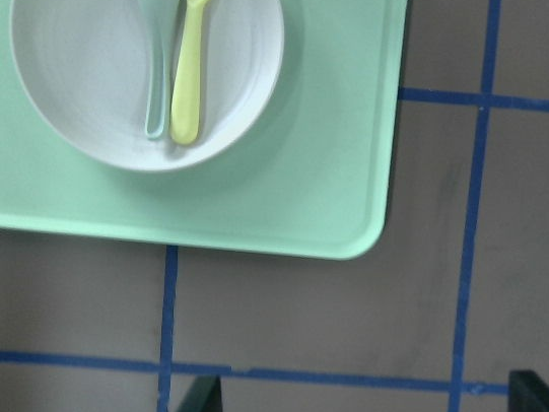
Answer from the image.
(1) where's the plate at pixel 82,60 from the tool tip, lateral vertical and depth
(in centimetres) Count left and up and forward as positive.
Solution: 20.4, 15.5, 22.1
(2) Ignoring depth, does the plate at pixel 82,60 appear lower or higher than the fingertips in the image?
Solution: higher
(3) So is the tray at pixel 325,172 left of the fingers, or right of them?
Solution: left
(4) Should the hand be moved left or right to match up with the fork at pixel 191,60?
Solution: left
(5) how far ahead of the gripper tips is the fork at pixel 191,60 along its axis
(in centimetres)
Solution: 21.7
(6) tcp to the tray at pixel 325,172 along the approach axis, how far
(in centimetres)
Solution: 22.9
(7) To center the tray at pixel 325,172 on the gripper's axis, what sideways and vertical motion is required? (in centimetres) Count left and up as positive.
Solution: 1.5, 6.8
